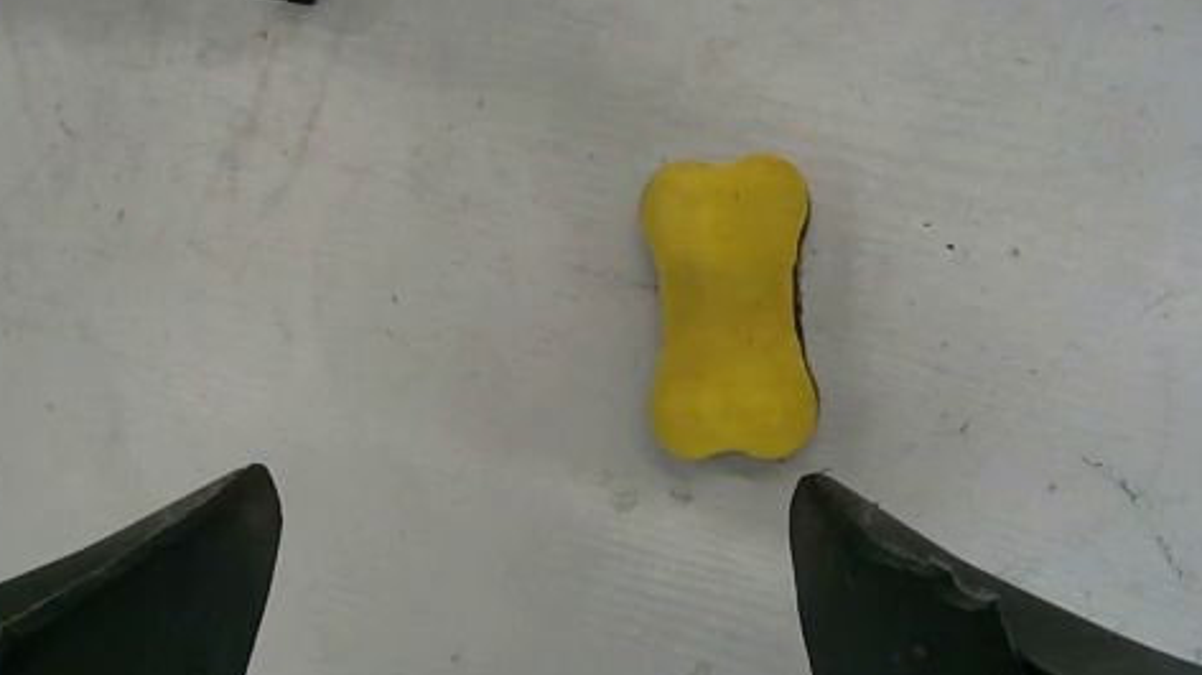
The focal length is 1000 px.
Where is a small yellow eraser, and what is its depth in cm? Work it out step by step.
Pixel: (734, 390)
Opposite edges: (723, 167), (735, 450)
Span in pixels = √((735 - 723)² + (450 - 167)²) = 283 px
Actual span ≈ 6.7 cm
Distance from the camera = focal length × actual span / span in pixels = 1000 × 6.7 / 283 = 23.7 cm
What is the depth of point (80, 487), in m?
0.315
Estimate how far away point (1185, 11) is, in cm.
22.4
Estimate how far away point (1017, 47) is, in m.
0.234
